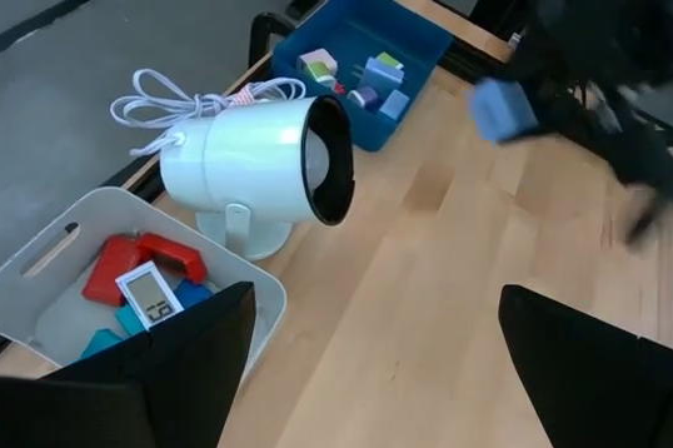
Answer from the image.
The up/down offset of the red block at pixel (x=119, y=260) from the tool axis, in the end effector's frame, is 10.1 cm down.
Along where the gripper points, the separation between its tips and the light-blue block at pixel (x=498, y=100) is 27.4 cm.
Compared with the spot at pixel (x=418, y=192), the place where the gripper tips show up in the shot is lower.
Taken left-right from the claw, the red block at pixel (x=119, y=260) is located 21.6 cm left.
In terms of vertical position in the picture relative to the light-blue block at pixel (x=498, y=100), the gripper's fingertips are further down.
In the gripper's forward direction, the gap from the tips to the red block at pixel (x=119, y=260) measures 24.7 cm.
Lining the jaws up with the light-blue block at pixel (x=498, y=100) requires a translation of 12.8 cm right and 4.1 cm up.
